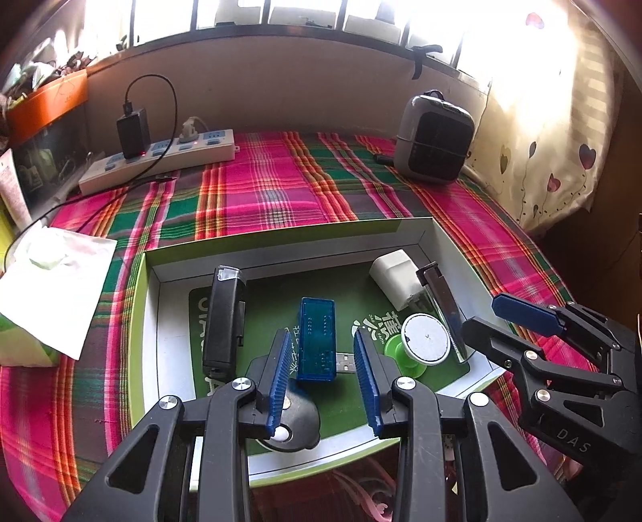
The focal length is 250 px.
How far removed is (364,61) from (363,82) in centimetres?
4.9

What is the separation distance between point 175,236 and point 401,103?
1.668 feet

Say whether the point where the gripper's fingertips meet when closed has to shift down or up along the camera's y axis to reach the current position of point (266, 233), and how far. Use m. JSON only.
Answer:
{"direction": "up", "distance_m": 0.062}

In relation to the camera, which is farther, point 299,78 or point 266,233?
point 299,78

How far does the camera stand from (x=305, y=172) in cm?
30.6

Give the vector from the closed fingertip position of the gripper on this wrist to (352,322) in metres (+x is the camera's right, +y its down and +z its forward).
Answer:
(0.023, 0.000, 0.040)

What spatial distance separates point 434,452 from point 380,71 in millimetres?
564

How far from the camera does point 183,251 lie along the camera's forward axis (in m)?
0.153

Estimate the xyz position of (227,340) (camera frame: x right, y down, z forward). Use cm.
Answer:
(-5.0, 3.7, 12.4)

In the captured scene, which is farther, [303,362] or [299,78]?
[299,78]

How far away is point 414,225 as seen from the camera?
211 millimetres

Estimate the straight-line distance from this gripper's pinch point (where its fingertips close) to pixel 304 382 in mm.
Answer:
33

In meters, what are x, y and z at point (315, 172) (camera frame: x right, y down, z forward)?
(-0.006, -0.132, 0.309)

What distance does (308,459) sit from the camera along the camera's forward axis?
10.8 centimetres

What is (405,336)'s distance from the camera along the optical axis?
5.22 inches

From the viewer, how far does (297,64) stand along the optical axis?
1.117ft

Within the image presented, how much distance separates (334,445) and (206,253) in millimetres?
149

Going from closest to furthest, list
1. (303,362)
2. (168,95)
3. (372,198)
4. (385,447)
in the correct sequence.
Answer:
1. (385,447)
2. (303,362)
3. (372,198)
4. (168,95)

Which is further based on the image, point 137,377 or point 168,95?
point 168,95

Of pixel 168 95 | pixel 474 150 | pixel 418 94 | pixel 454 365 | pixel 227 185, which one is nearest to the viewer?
pixel 454 365

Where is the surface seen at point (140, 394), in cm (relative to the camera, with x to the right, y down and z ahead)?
(-9.5, 6.4, 9.3)

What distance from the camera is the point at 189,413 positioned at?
0.065 meters

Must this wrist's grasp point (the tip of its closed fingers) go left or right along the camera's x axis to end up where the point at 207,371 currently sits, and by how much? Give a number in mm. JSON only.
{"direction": "left", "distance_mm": 60}

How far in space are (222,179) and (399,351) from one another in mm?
267

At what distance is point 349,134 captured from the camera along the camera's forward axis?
44.4cm

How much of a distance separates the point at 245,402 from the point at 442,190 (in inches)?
15.50

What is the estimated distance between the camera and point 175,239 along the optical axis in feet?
0.644
